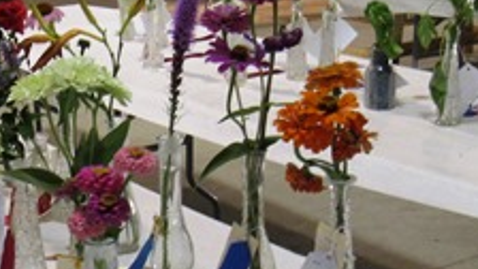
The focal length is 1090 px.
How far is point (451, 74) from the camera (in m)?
2.432
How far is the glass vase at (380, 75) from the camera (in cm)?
259.4
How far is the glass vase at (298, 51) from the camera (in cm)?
290.4
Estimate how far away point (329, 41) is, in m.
2.840
